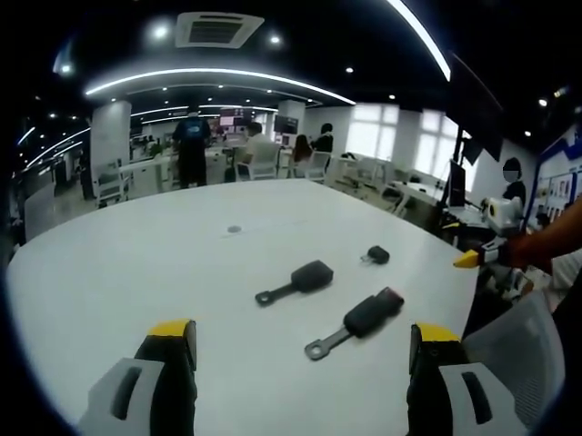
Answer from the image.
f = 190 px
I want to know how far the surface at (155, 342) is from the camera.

0.2 feet

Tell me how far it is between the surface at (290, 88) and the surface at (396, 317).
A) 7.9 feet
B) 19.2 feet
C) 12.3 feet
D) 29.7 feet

B

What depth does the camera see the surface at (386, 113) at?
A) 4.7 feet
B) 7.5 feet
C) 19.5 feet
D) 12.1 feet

D

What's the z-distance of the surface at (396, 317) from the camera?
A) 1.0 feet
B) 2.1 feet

A

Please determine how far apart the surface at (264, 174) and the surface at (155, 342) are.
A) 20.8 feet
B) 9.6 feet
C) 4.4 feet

B

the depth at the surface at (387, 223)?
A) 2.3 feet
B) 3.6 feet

A

